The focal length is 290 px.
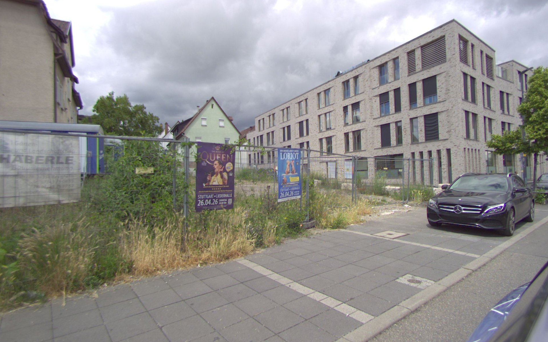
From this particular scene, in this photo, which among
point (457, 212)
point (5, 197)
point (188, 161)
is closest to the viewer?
point (5, 197)

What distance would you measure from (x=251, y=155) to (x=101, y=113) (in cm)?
3271

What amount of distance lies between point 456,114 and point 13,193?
1152 inches

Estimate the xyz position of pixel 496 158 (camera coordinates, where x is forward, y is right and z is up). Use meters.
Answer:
(31.23, 24.08, 1.36)

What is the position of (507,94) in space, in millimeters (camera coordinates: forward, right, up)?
(32741, 26555, 8427)

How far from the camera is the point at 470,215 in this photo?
22.2ft

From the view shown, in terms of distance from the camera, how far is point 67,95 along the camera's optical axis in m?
21.9

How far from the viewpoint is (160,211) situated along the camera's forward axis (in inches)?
214

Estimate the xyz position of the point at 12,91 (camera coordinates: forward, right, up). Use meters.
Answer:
(14.97, -13.89, 4.08)

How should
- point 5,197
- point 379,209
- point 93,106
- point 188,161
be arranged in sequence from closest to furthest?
point 5,197 < point 188,161 < point 379,209 < point 93,106

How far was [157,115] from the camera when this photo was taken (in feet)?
136

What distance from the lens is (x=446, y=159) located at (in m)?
25.9

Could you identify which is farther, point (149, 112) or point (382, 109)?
point (149, 112)

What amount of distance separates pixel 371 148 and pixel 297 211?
2870cm

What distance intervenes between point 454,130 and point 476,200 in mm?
21734

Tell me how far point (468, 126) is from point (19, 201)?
30827 millimetres

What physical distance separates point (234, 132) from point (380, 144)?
18884 mm

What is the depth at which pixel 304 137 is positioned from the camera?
149ft

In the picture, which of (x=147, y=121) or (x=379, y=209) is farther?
(x=147, y=121)

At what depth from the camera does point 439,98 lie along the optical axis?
26508 millimetres

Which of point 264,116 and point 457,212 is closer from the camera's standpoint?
point 457,212

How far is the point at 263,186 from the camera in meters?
8.28

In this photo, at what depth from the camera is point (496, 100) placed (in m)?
30.9
